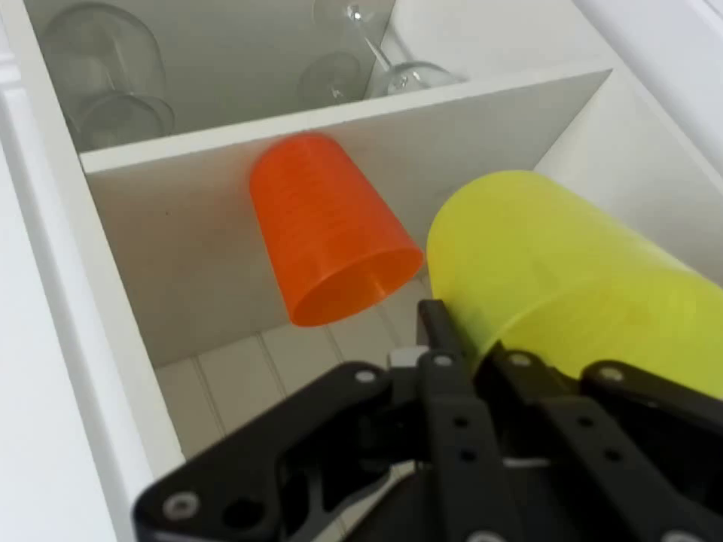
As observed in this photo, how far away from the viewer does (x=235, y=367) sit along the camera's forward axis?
1.682 feet

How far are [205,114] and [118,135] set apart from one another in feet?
0.30

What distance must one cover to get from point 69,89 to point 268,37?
18.1 centimetres

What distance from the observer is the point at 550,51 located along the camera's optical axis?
1.404 ft

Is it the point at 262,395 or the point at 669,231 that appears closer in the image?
the point at 669,231

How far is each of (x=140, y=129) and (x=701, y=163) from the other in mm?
453

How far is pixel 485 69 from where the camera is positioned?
1.599 ft

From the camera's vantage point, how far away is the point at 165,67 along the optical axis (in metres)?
0.49

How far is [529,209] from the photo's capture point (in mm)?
170

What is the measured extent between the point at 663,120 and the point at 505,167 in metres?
0.11

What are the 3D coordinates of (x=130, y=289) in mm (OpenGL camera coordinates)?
(-148, -12, -350)

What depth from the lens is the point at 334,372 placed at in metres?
0.12

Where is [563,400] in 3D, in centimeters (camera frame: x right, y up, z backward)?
(3.8, -2.4, -10.4)

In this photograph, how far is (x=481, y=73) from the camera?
49.3 centimetres

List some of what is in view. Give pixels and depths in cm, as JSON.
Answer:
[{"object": "yellow cup", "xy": [565, 232], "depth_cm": 15.6}, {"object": "orange cup", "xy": [331, 232], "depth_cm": 25.5}]

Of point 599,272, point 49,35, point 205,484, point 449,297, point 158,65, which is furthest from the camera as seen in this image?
point 158,65

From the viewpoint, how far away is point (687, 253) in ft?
1.21

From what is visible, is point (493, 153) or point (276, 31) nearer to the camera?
point (493, 153)
